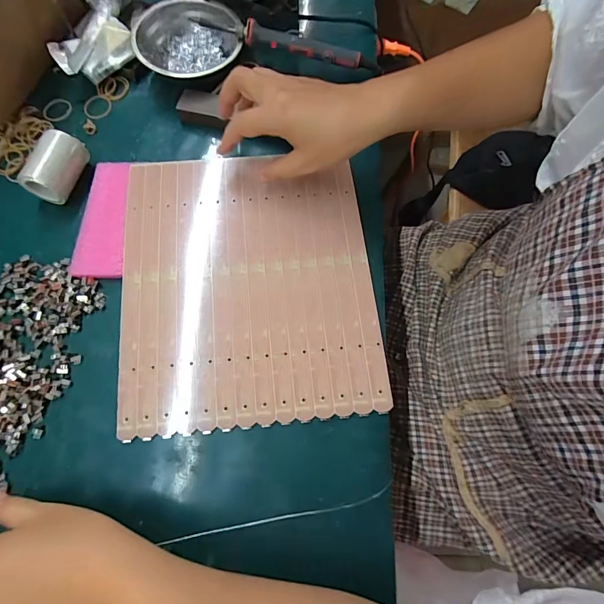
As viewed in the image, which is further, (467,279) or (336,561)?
(467,279)

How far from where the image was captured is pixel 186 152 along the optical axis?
1.345 ft

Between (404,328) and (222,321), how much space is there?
247 millimetres

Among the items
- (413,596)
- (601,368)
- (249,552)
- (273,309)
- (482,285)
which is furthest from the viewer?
(413,596)

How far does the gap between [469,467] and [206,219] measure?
1.250ft

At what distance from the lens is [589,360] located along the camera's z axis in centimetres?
21.2

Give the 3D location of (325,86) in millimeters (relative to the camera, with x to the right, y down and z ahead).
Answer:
(20, -190, 317)

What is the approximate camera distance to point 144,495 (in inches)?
11.74

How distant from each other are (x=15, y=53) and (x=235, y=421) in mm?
496

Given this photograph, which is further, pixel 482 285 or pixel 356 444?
pixel 482 285

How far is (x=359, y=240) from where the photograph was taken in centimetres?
36.8

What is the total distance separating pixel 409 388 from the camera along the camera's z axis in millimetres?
434

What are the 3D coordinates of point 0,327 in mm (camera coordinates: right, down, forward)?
(-289, 25, 343)

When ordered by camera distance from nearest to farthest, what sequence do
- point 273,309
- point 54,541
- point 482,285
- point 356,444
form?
point 54,541 < point 356,444 < point 273,309 < point 482,285

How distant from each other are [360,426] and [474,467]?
0.161 m

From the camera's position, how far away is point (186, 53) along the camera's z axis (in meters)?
0.458

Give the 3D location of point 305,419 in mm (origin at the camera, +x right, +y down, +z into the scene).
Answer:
(3, 103, 314)

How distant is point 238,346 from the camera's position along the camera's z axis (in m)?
0.332

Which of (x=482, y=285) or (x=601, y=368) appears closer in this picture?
(x=601, y=368)

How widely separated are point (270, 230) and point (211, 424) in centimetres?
19.7

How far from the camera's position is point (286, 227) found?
0.374 meters

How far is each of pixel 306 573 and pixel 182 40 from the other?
0.590m

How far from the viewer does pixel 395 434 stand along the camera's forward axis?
0.416m
